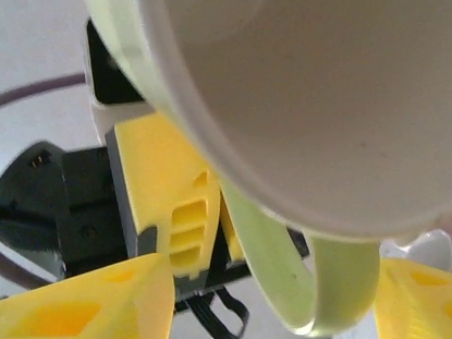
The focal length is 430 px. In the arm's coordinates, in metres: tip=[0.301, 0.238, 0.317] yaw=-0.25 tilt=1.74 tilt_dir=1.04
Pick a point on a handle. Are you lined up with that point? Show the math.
Handle: at (342, 282)
Going straight down, the gripper lands at: (291, 287)
Offset right in the picture ≈ 0.013 m
Offset up in the picture ≈ -0.020 m
Picture right, in the arm's axes = (cos(yaw), sin(yaw)) = (cos(-0.25), sin(-0.25)) = (0.969, -0.247)
Picture up, in the arm's axes = (-sin(yaw), cos(yaw)) = (0.247, 0.969)
Move = offset right * picture right + offset up * picture up = 0.013 * (0.969, -0.247) + (-0.020) * (0.247, 0.969) = (0.008, -0.023) m
New position = tip + move = (0.301, 0.238) + (0.008, -0.023) = (0.309, 0.215) m
Length of the move = sqrt(0.008^2 + (-0.023)^2) = 0.024 m
Lined up (within 0.02 m)? 0.024 >= 0.02, so no
